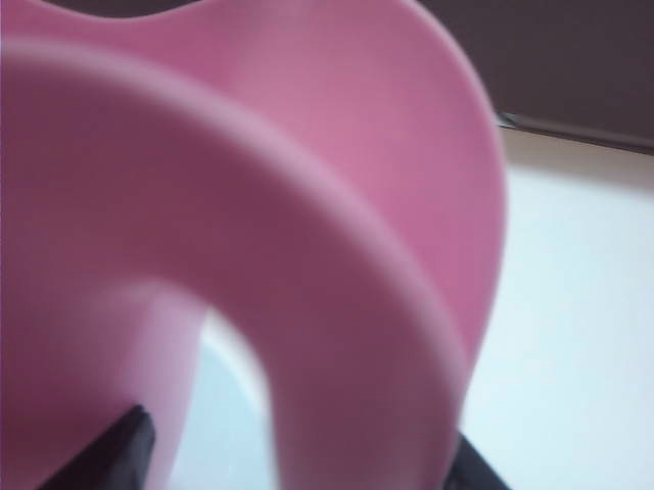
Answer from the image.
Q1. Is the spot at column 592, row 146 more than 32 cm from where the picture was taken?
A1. yes

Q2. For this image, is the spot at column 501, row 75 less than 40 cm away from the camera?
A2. no

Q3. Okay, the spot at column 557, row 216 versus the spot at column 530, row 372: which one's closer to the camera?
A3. the spot at column 530, row 372

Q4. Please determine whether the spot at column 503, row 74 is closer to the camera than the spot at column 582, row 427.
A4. no

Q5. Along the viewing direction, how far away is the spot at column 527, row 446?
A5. about 24.2 cm

